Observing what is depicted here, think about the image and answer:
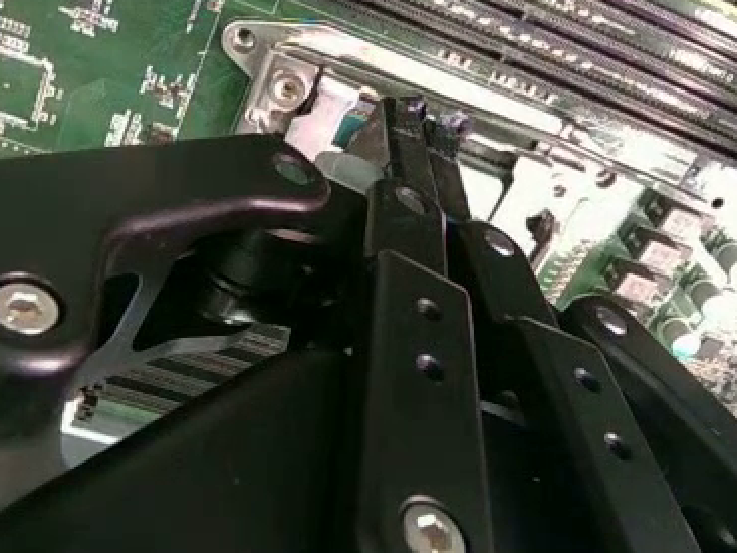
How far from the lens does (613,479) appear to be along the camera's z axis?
84 mm

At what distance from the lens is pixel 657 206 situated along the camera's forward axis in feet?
0.660

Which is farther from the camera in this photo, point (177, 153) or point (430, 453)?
point (177, 153)

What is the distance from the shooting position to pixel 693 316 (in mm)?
225

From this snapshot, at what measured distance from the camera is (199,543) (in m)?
0.067

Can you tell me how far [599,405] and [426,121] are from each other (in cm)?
8.9

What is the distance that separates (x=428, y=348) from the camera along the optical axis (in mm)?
91

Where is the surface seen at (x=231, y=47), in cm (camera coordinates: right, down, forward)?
(-3.0, -5.0, 16.8)

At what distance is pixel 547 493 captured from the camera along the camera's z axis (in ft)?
0.291

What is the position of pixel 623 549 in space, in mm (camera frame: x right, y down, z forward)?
(23, 25, 76)

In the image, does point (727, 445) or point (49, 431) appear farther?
point (727, 445)

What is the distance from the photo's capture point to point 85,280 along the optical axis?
0.079 metres

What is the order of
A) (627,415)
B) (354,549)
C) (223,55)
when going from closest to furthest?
(354,549)
(627,415)
(223,55)

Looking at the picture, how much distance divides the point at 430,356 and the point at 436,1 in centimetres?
10.2

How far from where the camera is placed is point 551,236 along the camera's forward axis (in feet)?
0.649

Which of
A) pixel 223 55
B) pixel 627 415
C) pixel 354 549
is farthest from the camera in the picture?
pixel 223 55

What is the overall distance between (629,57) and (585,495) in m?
0.123

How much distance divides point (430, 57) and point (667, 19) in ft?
0.172

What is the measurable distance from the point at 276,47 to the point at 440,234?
0.068 metres

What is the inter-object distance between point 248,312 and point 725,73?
130 millimetres

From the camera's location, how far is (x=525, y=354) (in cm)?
10.2

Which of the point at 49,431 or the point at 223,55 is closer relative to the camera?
the point at 49,431

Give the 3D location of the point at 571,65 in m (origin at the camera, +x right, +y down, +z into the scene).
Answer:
(0.046, -0.048, 0.178)
